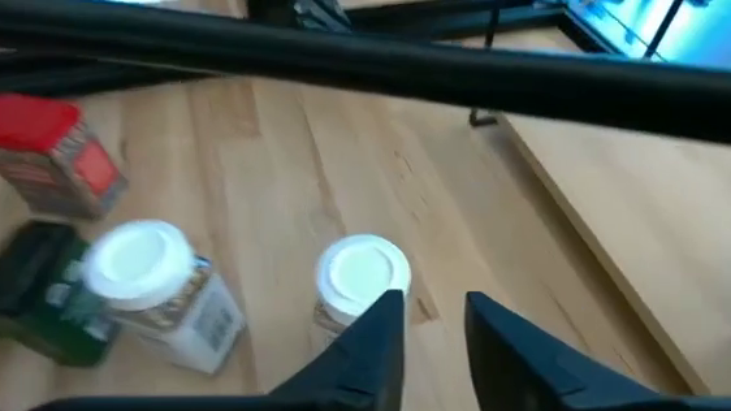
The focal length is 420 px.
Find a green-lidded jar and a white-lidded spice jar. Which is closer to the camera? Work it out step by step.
Green-lidded jar: at (34, 304), depth ≈ 21.7 cm
White-lidded spice jar: at (159, 284), depth ≈ 19.4 cm
Compare the depths: 19.4 < 21.7
Closer to the camera: white-lidded spice jar
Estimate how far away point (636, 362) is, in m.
0.293
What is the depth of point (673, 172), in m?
0.342
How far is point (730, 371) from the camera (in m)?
0.246
